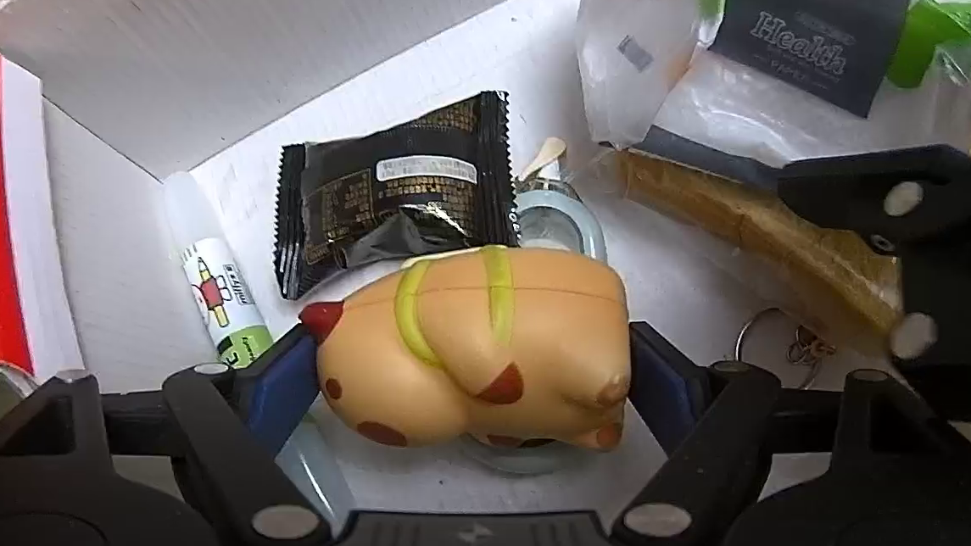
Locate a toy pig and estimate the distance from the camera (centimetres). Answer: (480, 348), 12.3 cm
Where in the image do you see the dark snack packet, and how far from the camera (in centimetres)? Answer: (395, 196), 17.6 cm
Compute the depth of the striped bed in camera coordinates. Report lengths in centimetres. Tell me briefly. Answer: I'd need a view that shows the striped bed, and this one doesn't.
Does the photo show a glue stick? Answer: Yes.
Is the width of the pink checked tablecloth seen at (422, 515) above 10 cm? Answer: I can't tell, because I don't see any pink checked tablecloth.
